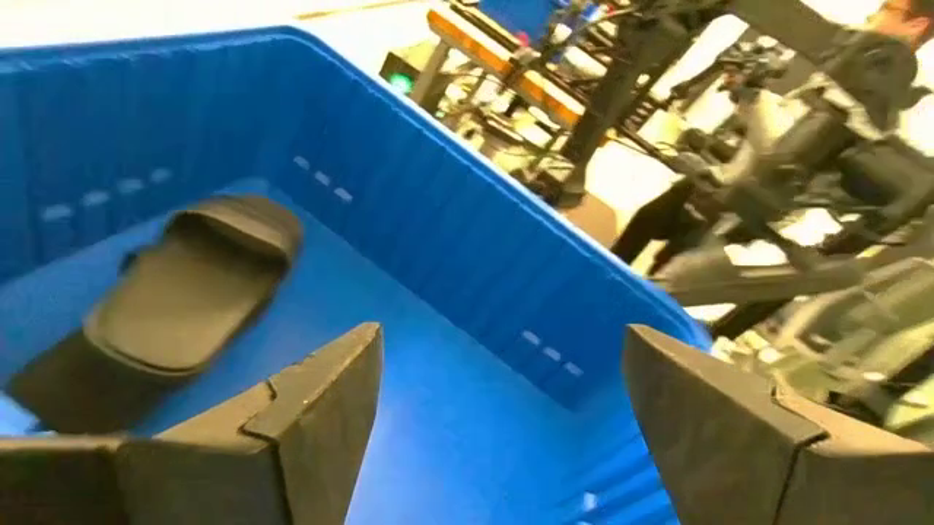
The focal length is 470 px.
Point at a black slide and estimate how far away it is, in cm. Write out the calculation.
Pixel: (196, 289)
Edges: (124, 277), (210, 361)
Size in pixels = √((210 − 124)² + (361 − 277)²) = 120 px
Actual size ≈ 8.6 cm
Distance = focal length × actual size ÷ size in pixels = 470 × 8.6 ÷ 120 = 33.7 cm
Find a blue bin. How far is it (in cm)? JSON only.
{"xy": [151, 124], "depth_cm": 40.4}
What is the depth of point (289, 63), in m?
0.50
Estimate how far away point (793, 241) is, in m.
0.49
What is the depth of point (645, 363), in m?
0.10
